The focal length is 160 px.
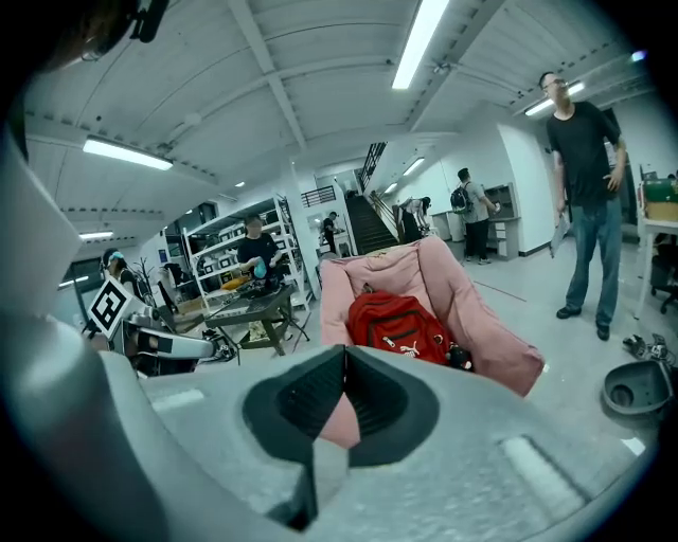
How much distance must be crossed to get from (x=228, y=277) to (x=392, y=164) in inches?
210.05

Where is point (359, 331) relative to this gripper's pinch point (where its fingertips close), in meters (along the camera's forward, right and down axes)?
(0.431, 0.069, 0.172)

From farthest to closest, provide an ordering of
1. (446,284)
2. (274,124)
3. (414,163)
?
(414,163)
(274,124)
(446,284)

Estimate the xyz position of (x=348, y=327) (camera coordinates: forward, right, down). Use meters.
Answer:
(0.625, 0.024, 0.243)

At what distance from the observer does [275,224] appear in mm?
2221

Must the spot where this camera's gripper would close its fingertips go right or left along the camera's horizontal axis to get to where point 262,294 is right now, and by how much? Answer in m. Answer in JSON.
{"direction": "left", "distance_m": 0.671}

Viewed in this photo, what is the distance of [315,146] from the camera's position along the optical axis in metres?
2.476

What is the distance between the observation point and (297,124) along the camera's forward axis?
69.95 inches

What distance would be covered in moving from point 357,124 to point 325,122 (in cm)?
60.1

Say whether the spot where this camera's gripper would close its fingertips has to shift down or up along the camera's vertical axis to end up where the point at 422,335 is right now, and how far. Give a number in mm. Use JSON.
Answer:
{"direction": "down", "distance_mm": 189}

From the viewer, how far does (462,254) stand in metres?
3.028

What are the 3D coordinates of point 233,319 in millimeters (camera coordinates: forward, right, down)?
(990, -775, 369)

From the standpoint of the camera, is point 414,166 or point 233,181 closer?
point 233,181

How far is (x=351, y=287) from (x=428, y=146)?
473.0cm

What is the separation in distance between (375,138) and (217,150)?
8.971 ft

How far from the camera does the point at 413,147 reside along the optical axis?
11.056ft

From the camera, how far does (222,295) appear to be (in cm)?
251.0

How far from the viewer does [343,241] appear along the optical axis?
15.850 ft

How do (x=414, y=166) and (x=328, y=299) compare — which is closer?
(x=328, y=299)

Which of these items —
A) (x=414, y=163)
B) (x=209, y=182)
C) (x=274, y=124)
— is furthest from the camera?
(x=414, y=163)

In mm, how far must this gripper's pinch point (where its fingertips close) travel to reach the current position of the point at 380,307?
497

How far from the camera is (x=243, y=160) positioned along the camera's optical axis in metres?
2.388

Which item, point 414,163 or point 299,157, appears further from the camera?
point 414,163

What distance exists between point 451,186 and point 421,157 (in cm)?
109.7

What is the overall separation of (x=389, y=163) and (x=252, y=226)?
440.6cm

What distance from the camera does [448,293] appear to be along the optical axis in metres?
0.599

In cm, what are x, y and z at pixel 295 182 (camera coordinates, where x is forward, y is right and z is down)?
(264.5, -85.2, -154.5)
